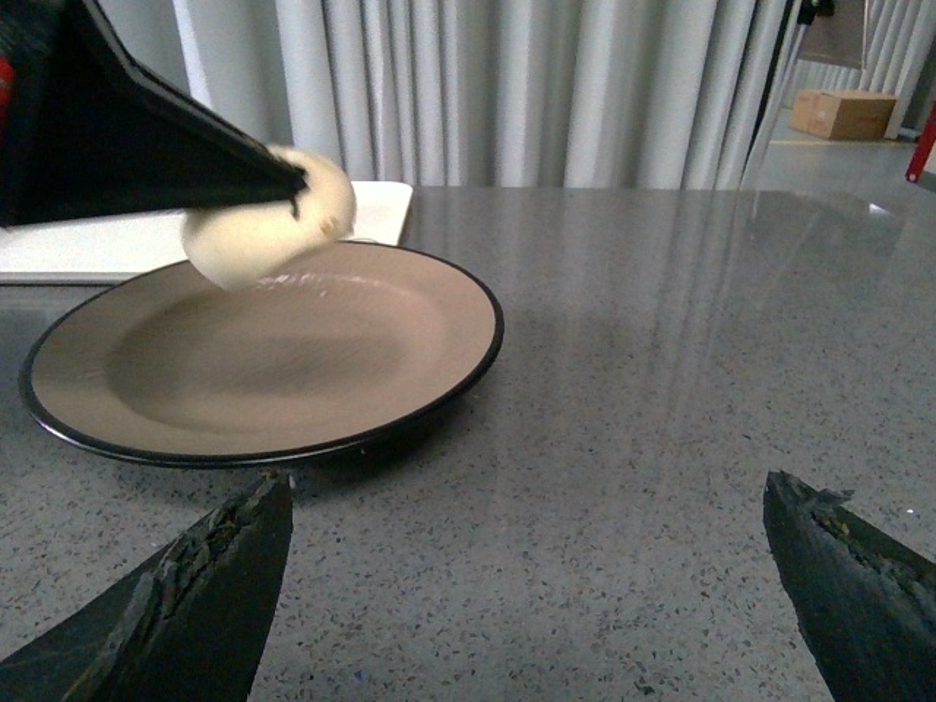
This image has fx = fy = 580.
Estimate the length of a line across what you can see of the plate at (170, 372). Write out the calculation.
Actual span ≈ 20.6 cm
Edge pixels: (21, 387), (503, 328)
Span in pixels = √((503 − 21)² + (387 − 328)²) = 486 px
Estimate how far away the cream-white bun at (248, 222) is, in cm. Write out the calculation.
Actual span ≈ 6.3 cm
Edge pixels: (187, 255), (343, 171)
Span in pixels = √((343 − 187)² + (255 − 171)²) = 177 px
Depth = focal length × actual span / span in pixels = 580 × 6.3 / 177 = 20.6 cm
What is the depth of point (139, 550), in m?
0.23
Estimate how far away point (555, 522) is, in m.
0.24
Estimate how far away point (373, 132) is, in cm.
68.5
